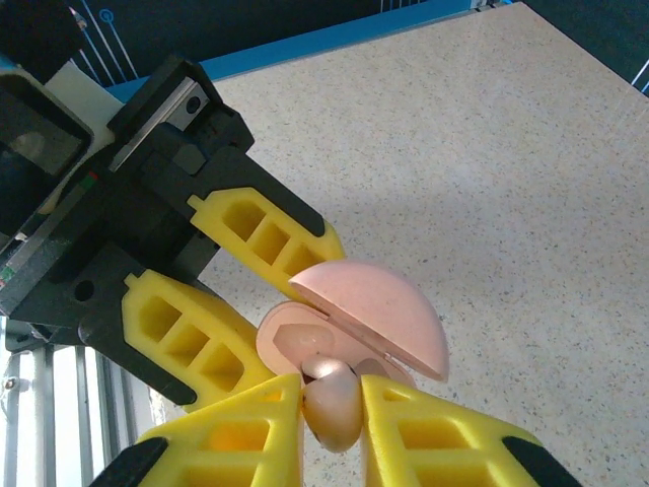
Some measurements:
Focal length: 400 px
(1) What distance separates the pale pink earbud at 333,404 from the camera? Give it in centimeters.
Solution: Approx. 8.2 centimeters.
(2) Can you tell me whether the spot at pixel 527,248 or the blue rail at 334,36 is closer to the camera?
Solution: The spot at pixel 527,248.
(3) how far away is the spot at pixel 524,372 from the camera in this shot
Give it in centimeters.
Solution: Approx. 35.4 centimeters.
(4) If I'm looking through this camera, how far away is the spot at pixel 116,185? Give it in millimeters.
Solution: Approx. 114 millimeters.
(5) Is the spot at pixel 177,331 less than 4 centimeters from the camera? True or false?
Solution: False.
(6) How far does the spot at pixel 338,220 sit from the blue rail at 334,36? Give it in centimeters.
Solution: Approx. 39.8 centimeters.
